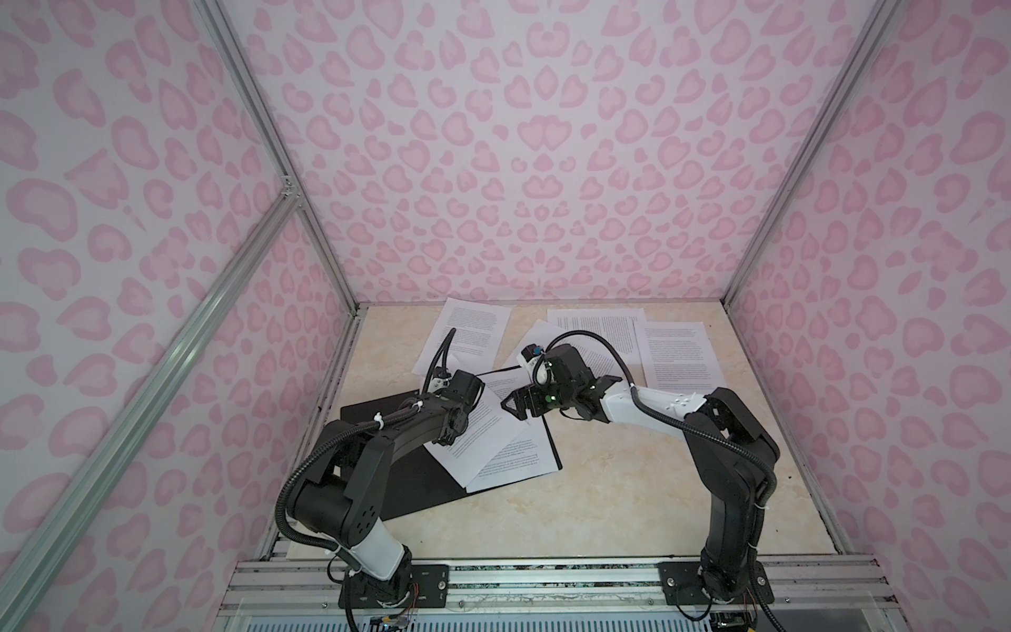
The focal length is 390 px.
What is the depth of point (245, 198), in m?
0.813
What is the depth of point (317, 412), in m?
1.048
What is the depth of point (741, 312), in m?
1.223
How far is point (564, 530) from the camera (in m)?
0.816
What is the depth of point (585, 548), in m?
0.795
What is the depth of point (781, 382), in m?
1.049
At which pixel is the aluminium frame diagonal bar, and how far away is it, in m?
(211, 317), 0.676 m
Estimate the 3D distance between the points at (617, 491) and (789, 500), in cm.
37.3
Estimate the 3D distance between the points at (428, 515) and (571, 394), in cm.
41.3
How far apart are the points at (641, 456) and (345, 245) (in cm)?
95.5
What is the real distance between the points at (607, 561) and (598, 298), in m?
0.749
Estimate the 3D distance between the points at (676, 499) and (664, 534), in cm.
8.4
